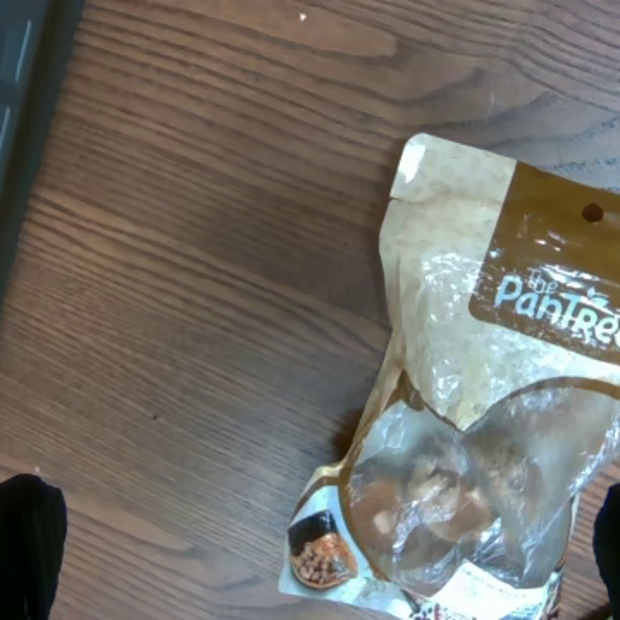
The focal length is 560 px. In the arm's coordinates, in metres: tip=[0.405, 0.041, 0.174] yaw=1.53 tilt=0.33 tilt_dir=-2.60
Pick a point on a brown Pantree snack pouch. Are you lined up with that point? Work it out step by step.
Brown Pantree snack pouch: at (576, 300)
Spot straight below the gripper: (389, 326)
Gap right in the picture ≈ 0.071 m
Gap up in the picture ≈ 0.018 m
Picture right, in the arm's axes = (cos(yaw), sin(yaw)) = (cos(1.53), sin(1.53)) = (0.041, 0.999)
Picture up, in the arm's axes = (-sin(yaw), cos(yaw)) = (-0.999, 0.041)
Move = gap right * picture right + gap up * picture up = 0.071 * (0.041, 0.999) + 0.018 * (-0.999, 0.041) = (-0.015, 0.072) m
Target = tip + move = (0.405, 0.041) + (-0.015, 0.072) = (0.390, 0.113) m
Length of the move = sqrt((-0.015)^2 + 0.072^2) = 0.074 m
Lined up (within 0.02 m)? 0.074 >= 0.02, so no
